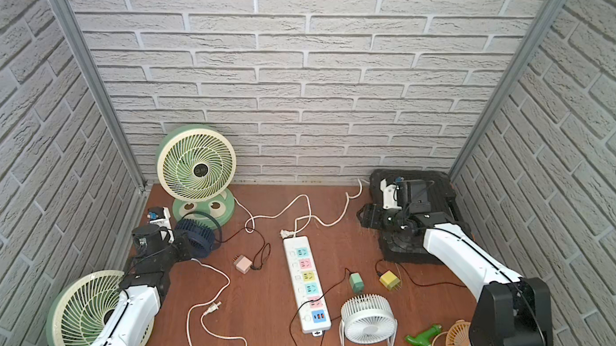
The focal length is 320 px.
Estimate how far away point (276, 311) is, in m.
0.918
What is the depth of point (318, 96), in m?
0.987
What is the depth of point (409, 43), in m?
0.870
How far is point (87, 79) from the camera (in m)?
0.909
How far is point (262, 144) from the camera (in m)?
1.131
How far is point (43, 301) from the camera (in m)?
0.768
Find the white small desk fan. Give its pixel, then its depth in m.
(366, 319), 0.772 m
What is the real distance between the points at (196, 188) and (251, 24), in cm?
47.2
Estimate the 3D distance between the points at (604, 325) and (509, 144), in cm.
52.0
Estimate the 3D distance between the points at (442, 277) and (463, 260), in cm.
48.6
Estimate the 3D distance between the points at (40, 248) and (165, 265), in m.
0.314
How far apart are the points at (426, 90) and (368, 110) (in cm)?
17.8
